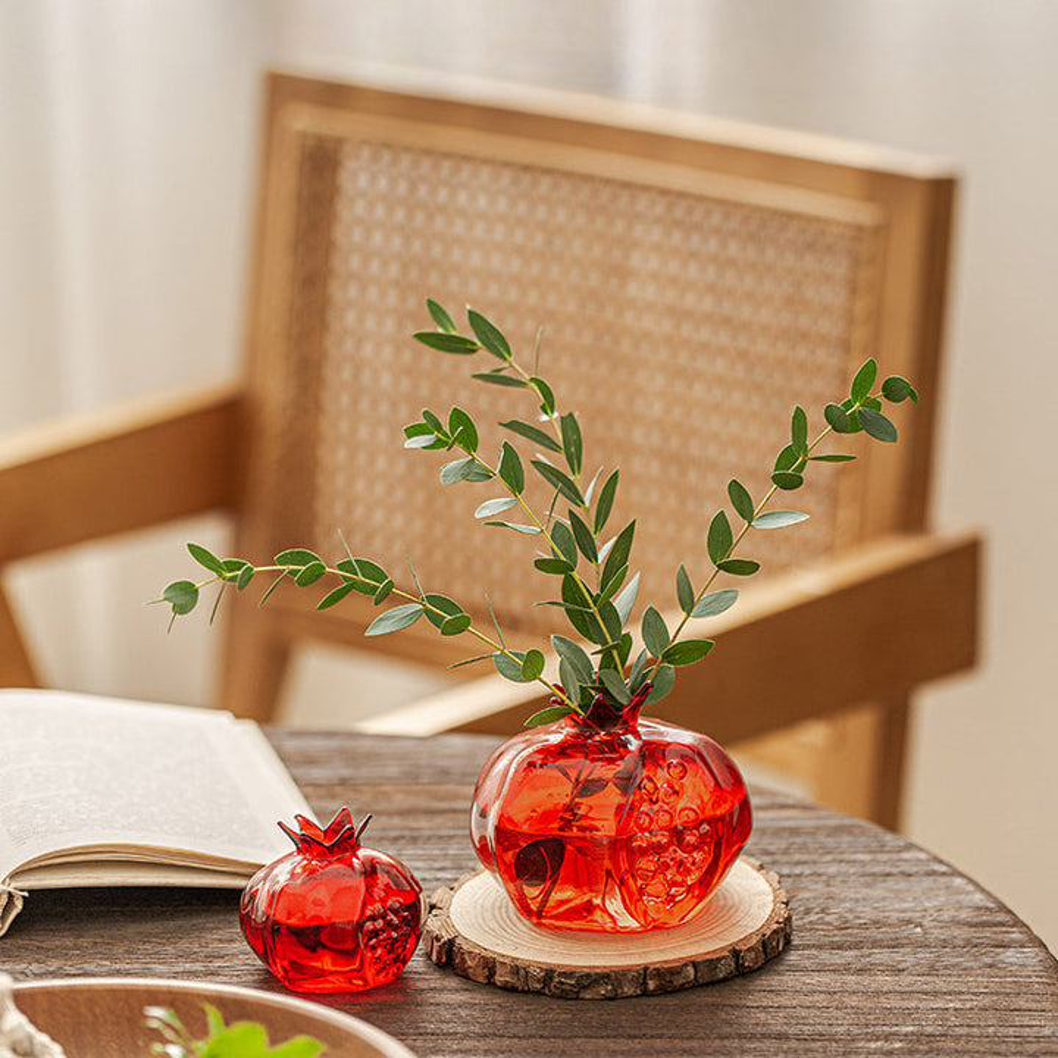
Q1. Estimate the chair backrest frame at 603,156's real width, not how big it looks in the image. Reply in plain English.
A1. It measures about 1.6 ft.

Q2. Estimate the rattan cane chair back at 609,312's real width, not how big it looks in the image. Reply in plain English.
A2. It measures about 1.6 ft.

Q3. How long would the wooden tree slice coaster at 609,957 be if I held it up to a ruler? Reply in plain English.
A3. Around 0.5 ft, longest side.

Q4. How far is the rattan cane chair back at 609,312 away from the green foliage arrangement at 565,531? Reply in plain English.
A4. Somewhere around 2.9 ft.

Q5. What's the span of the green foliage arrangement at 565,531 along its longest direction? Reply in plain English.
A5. 0.9 ft or so.

